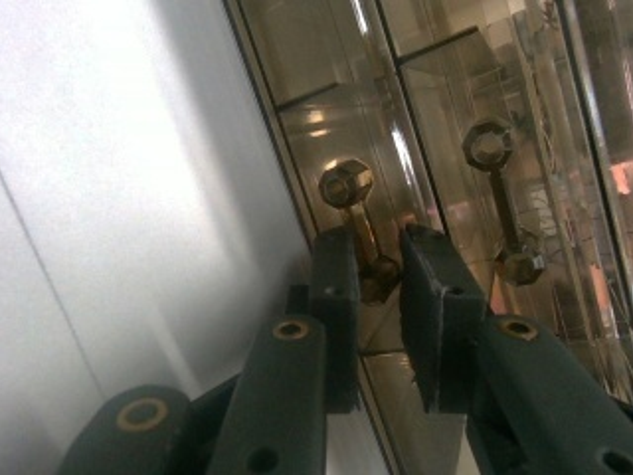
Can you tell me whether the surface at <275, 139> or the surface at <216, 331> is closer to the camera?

the surface at <216, 331>

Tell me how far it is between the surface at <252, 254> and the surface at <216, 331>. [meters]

0.020 metres

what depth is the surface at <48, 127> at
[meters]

0.065 metres

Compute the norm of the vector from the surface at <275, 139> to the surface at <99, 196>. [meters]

0.052 metres

